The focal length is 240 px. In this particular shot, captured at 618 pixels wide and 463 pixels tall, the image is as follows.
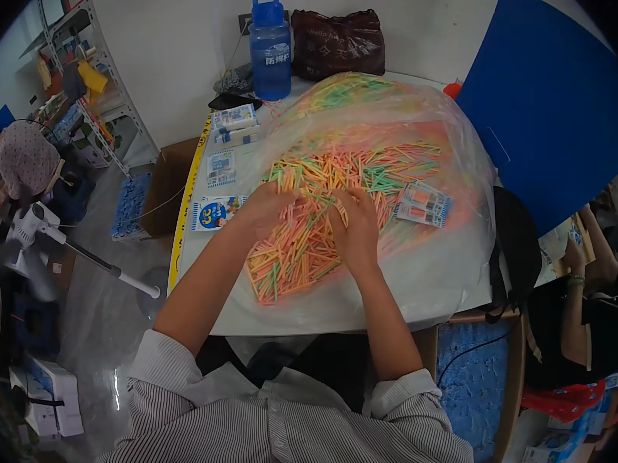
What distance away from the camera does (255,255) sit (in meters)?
0.398

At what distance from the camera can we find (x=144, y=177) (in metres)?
1.066

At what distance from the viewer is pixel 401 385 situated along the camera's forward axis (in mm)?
248

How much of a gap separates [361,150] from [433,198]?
0.629ft

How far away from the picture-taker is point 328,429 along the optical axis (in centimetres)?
23.3

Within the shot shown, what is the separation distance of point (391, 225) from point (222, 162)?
15.44 inches

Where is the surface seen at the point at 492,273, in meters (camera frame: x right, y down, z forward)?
(0.412, 0.088, 0.406)

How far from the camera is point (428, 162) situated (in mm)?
549

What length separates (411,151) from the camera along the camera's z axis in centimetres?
55.1

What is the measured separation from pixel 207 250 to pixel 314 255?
187 mm

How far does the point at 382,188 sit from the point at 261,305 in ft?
1.058

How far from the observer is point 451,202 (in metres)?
0.441

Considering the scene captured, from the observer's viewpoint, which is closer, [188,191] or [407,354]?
[407,354]

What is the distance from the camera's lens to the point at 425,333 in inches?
17.83

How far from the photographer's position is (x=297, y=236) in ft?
1.346

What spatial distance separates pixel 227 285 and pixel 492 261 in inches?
20.97

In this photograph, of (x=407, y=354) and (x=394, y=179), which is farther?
(x=394, y=179)

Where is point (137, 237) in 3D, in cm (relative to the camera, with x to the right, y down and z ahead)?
(-87.2, 2.0, 97.8)

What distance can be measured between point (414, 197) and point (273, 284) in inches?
12.89

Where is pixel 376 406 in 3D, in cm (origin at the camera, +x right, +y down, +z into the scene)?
(9.4, 23.9, 25.0)
